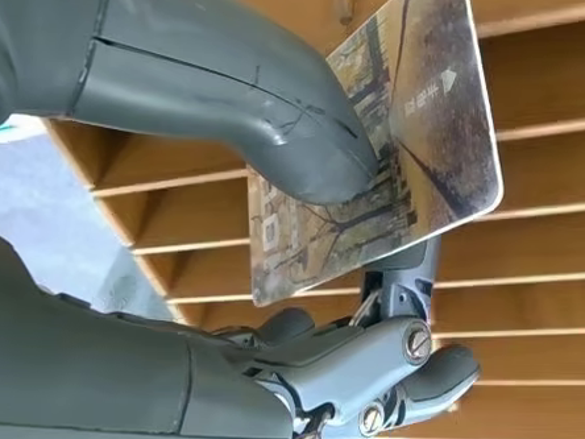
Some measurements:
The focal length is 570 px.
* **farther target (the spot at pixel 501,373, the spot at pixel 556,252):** spot at pixel 501,373
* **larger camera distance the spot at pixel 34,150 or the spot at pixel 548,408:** spot at pixel 34,150
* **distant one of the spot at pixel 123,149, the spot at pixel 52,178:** spot at pixel 52,178
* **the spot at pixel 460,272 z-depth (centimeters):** 19.5
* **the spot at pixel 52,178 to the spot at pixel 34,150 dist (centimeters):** 19.7
